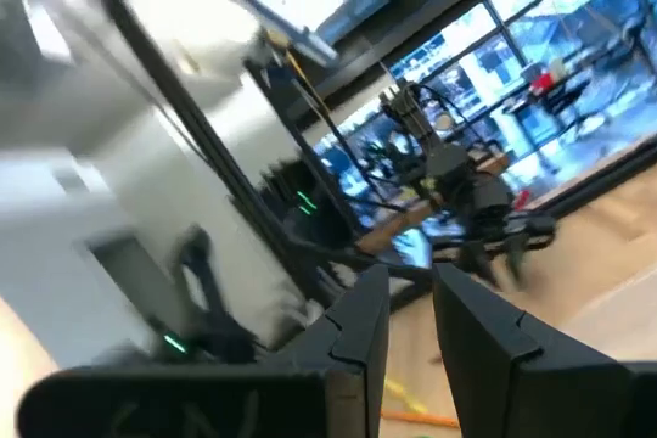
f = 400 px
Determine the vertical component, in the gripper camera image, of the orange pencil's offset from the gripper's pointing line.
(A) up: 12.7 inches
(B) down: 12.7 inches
B
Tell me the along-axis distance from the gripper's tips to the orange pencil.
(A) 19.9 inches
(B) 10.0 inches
B
